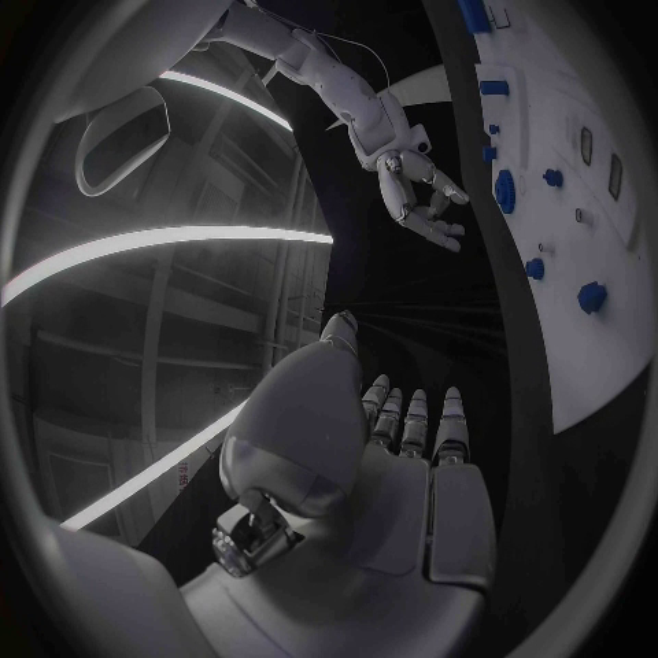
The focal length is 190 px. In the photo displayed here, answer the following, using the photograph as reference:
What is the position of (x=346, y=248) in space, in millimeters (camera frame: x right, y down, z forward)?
(125, -561, 1579)

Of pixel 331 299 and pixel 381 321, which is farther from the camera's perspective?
pixel 331 299

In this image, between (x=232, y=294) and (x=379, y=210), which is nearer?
(x=379, y=210)

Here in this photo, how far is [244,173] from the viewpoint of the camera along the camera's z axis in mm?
2000

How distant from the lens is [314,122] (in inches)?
42.44

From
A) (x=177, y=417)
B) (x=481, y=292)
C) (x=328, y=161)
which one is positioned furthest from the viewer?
(x=177, y=417)

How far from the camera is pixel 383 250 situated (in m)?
1.336

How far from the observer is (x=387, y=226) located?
136.0 centimetres

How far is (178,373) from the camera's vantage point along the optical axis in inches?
66.33

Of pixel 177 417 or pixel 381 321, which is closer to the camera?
pixel 381 321

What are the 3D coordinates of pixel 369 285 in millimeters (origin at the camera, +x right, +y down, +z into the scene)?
(273, -253, 1335)

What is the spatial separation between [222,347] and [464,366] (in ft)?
7.783

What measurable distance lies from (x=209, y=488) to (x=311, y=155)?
6.104 feet

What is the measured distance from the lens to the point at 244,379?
222.6cm

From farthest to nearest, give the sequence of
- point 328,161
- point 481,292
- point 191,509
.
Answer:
point 328,161
point 481,292
point 191,509

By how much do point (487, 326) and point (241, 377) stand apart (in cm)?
246.3

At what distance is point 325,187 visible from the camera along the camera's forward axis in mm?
1398

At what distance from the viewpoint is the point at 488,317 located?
790 mm

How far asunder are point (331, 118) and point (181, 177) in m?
1.566

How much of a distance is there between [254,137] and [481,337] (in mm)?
3180

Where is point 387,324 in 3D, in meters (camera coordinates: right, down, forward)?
(0.334, -0.025, 1.105)

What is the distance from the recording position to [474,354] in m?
0.719

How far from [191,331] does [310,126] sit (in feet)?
6.601
